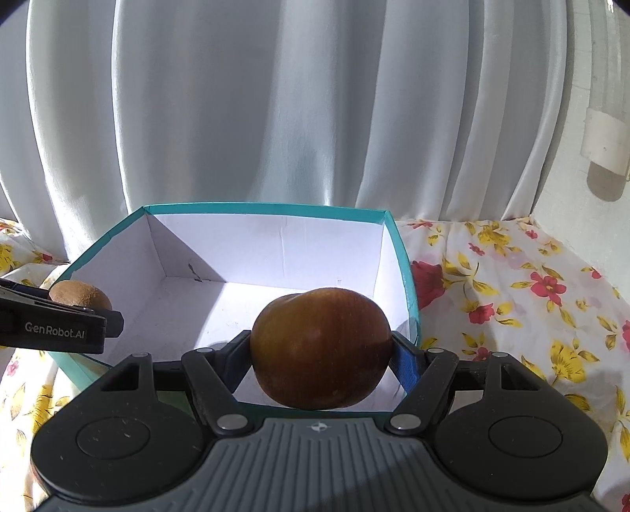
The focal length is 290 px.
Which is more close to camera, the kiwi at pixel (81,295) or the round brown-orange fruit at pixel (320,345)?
round brown-orange fruit
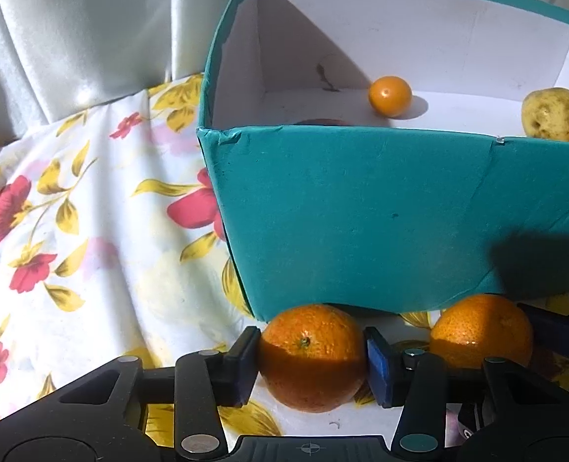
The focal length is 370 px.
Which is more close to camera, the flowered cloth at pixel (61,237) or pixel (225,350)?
pixel (225,350)
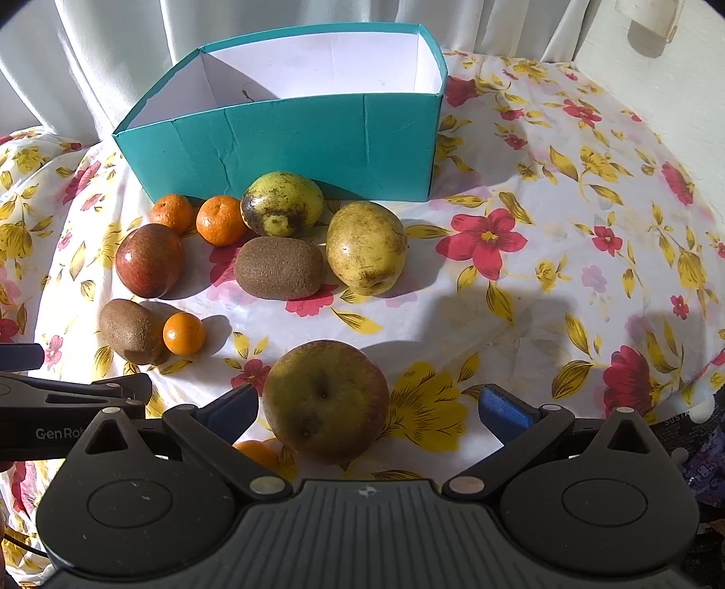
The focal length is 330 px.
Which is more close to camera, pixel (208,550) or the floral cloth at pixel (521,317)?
pixel (208,550)
